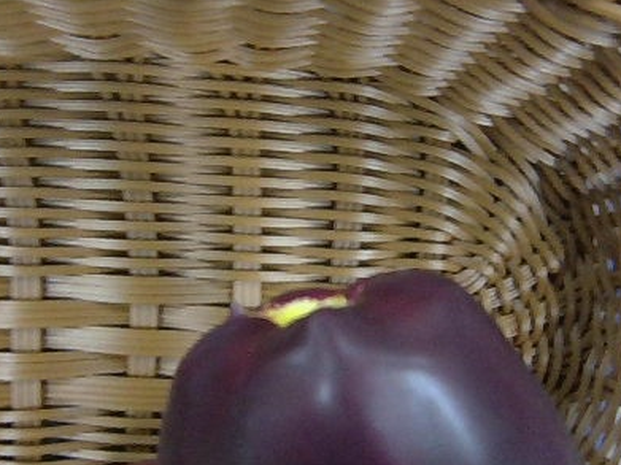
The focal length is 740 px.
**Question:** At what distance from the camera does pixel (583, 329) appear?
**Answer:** Pixel (583, 329) sits about 244 mm away.

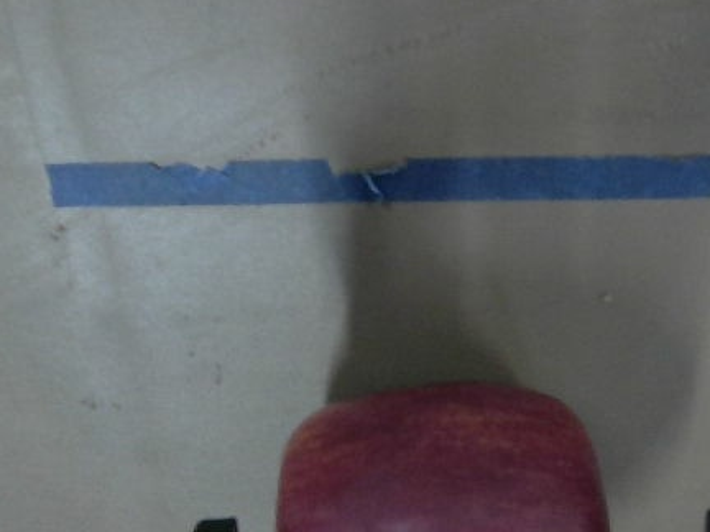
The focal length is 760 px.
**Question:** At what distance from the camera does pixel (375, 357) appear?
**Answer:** Pixel (375, 357) sits about 180 mm away.

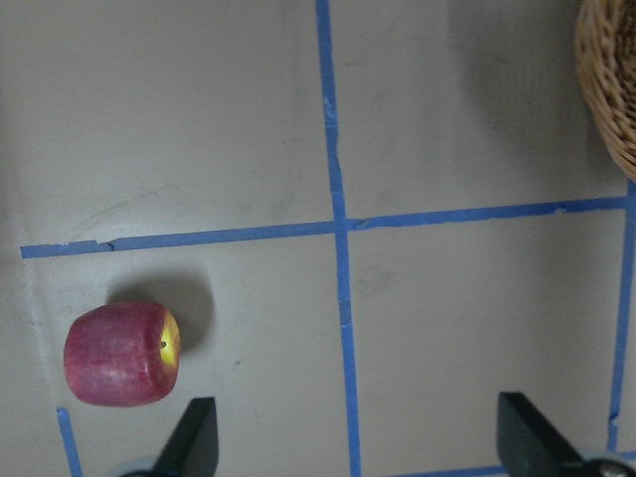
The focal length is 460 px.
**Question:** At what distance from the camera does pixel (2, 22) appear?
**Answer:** Pixel (2, 22) sits about 319 mm away.

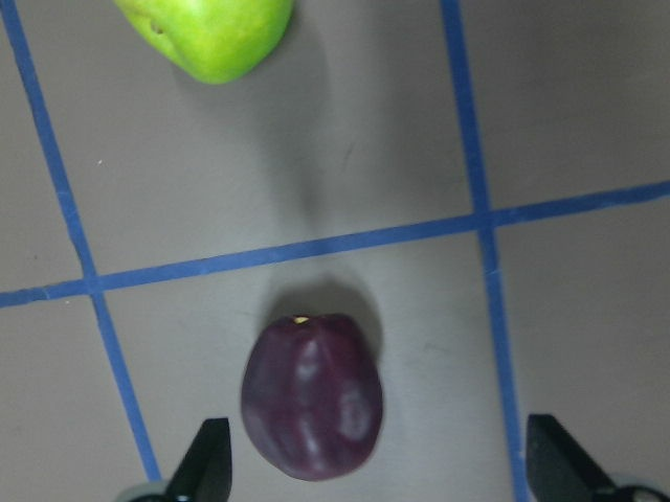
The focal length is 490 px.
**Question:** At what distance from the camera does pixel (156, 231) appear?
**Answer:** Pixel (156, 231) sits about 287 mm away.

